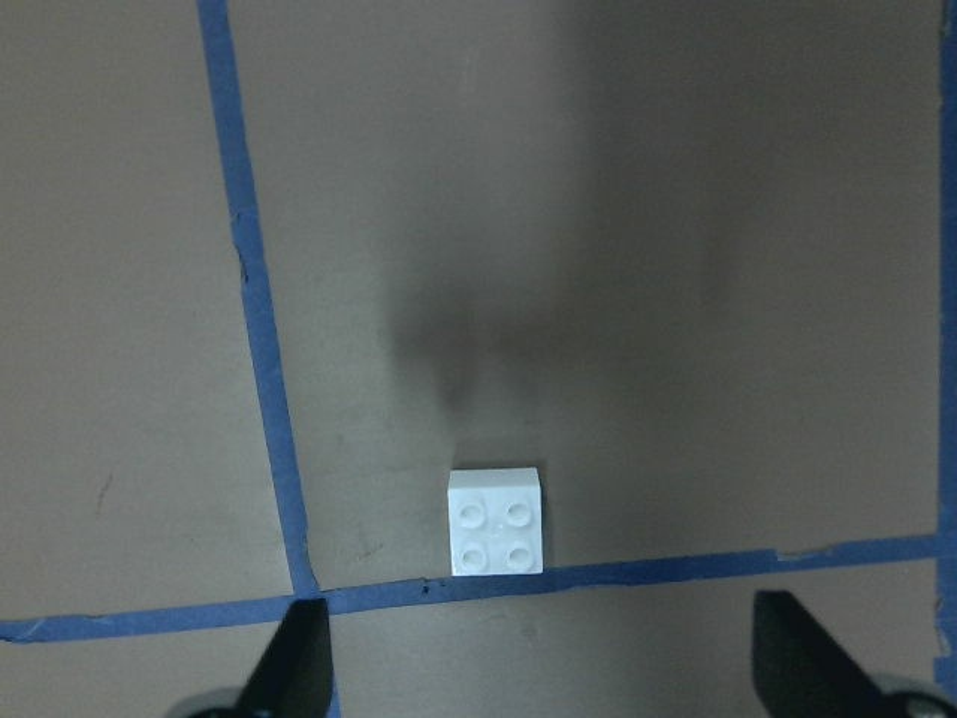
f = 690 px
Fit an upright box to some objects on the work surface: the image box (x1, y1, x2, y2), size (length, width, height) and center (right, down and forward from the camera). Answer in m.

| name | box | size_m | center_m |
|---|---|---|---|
| white lego brick | [447, 468, 543, 576] | [0.029, 0.028, 0.018] | [0.005, 0.050, 0.219] |

